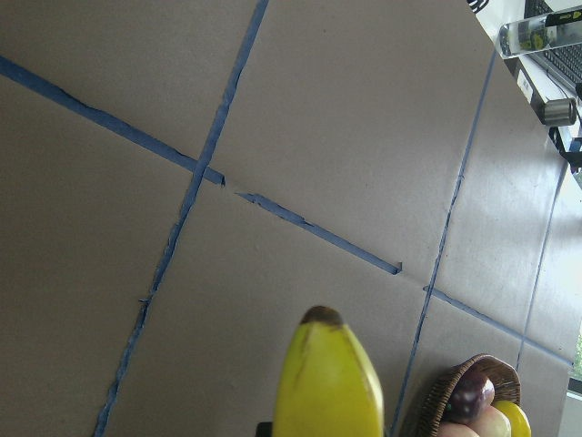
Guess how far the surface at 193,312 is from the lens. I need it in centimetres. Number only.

35.0

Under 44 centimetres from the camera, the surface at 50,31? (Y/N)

Y

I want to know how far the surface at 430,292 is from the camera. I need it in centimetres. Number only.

59.7

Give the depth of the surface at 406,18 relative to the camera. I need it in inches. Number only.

20.0

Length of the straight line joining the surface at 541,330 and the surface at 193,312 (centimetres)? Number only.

85.8

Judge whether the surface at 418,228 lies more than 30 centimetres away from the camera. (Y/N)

Y

